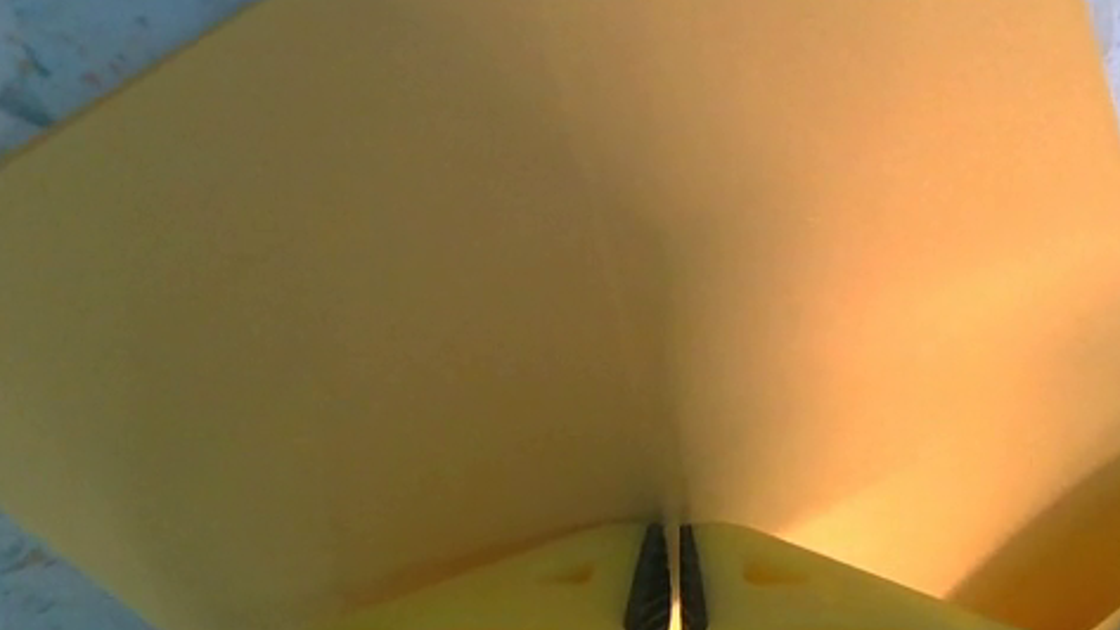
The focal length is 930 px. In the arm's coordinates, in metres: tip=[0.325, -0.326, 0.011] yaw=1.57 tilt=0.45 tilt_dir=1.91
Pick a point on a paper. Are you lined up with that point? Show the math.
Paper: at (678, 176)
Going straight down, the gripper lands at: (666, 567)
Offset right in the image: about 0.000 m
Offset up in the image: about 0.041 m
Image right, in the arm's axes = (cos(yaw), sin(yaw)) = (cos(1.57), sin(1.57)) = (0.001, 1.000)
Image up, in the arm's axes = (-sin(yaw), cos(yaw)) = (-1.000, 0.001)
Move = offset right * image right + offset up * image up = 0.000 * (0.001, 1.000) + 0.041 * (-1.000, 0.001) = (-0.041, 0.000) m
Target = tip + move = (0.325, -0.326) + (-0.041, 0.000) = (0.284, -0.326) m
Distance to move = sqrt((-0.041)^2 + 0.000^2) = 0.041 m
Lined up (within 0.02 m)? 0.041 >= 0.02, so no
